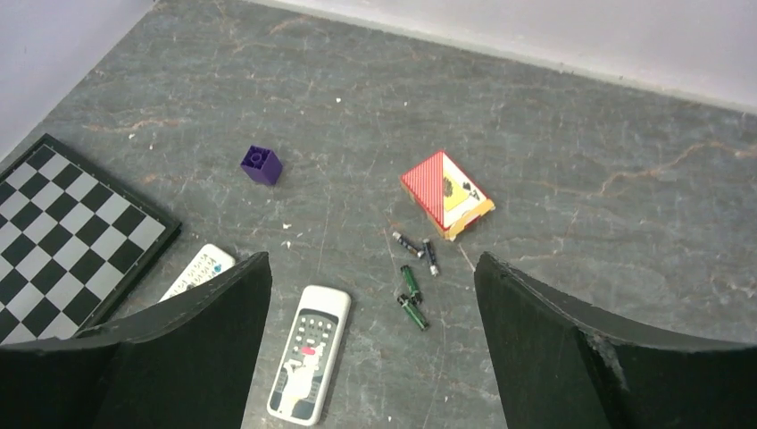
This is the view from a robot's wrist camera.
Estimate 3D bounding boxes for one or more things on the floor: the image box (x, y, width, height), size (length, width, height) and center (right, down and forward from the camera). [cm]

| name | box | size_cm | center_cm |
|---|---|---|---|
| purple block | [240, 146, 43, 40] | [4.0, 3.6, 4.2] | [-14.8, -5.8, 49.5] |

